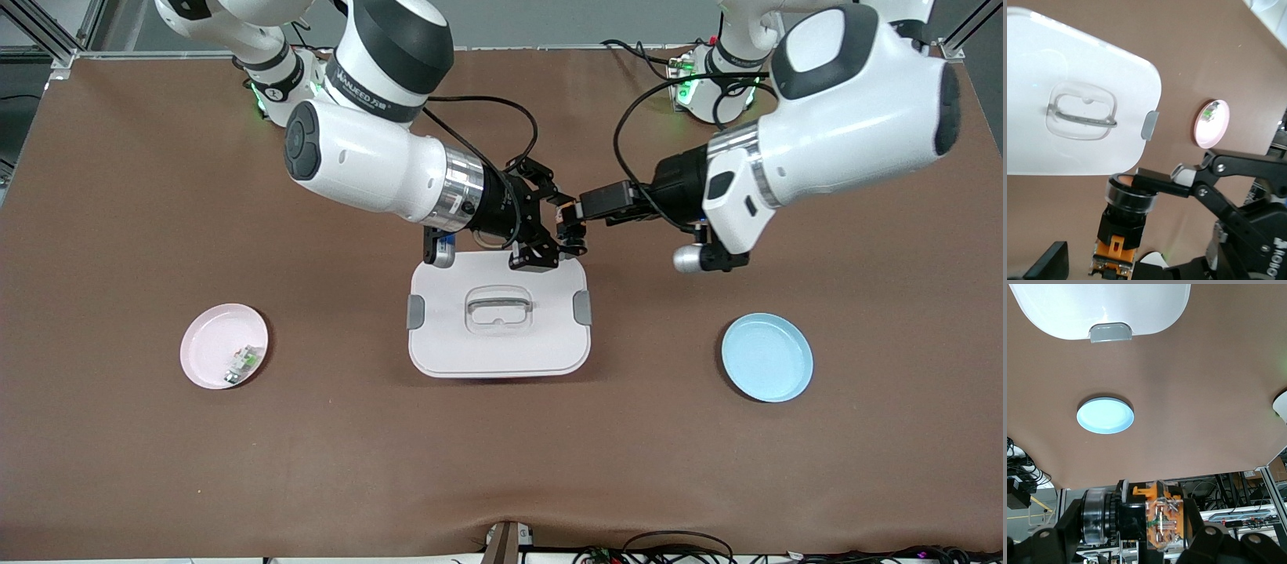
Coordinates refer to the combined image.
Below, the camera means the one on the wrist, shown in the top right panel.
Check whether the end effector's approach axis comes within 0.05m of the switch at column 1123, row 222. Yes
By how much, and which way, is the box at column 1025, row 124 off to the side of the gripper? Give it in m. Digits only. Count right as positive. -0.188
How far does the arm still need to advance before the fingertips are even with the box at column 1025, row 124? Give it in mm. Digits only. 220
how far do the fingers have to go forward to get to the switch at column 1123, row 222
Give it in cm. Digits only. 0.9
